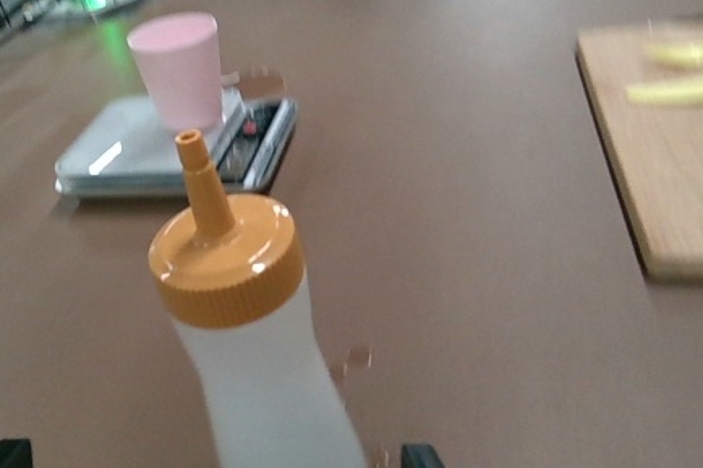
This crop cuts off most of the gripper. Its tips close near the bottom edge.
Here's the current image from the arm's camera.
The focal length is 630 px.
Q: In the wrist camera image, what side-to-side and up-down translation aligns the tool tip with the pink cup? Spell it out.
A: left: fifty-six millimetres; up: one hundred sixty-two millimetres
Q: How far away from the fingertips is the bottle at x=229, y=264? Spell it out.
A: sixty-three millimetres
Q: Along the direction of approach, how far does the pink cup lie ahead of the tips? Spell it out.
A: three hundred fifty-two millimetres
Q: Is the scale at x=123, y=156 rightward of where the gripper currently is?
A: no
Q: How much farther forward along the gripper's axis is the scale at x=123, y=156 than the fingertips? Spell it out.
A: three hundred ninety-seven millimetres
